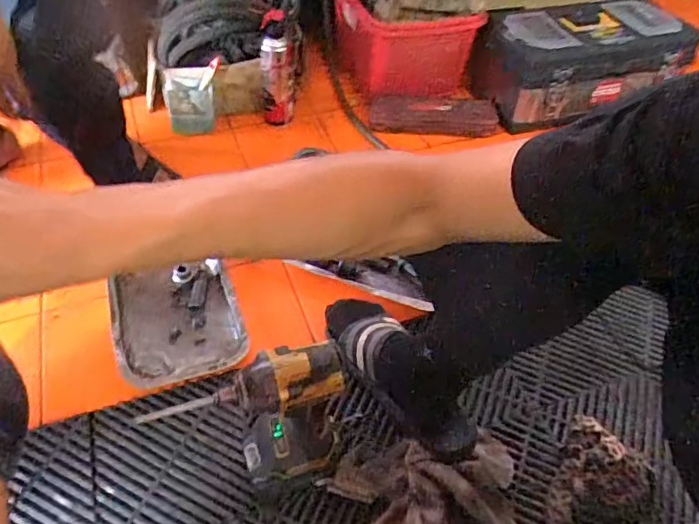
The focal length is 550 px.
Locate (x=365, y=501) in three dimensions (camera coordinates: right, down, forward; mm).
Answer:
(18, 295, 700)

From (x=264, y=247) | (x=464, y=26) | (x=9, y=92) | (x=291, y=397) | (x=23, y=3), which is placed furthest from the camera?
(x=464, y=26)

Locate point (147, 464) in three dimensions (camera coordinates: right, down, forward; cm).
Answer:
(-26.7, 26.5, 72.7)

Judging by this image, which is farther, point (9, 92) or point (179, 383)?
point (179, 383)

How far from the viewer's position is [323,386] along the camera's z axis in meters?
0.552

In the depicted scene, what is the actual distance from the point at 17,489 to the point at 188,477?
213 mm

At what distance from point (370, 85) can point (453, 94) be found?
0.641 ft

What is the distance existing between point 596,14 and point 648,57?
0.506 feet

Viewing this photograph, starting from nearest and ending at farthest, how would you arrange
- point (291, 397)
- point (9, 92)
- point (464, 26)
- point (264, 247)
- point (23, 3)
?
1. point (264, 247)
2. point (291, 397)
3. point (9, 92)
4. point (23, 3)
5. point (464, 26)

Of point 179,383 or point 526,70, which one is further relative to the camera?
point 526,70

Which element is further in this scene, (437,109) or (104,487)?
(437,109)

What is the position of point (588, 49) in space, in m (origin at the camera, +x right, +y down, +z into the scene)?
(0.521, -0.465, 1.194)

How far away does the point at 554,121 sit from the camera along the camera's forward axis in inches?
49.39

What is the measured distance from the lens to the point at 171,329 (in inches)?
33.12

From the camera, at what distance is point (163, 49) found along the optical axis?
116.0 centimetres

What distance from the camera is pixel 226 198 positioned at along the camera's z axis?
339mm

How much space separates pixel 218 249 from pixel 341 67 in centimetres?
98.6

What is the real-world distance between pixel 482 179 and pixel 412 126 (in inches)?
34.43

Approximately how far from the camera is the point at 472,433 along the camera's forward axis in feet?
2.567

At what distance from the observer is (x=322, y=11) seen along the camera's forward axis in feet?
4.349

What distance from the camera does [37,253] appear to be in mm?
280

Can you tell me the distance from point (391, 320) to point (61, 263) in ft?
1.965

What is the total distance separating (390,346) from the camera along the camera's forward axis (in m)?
0.794
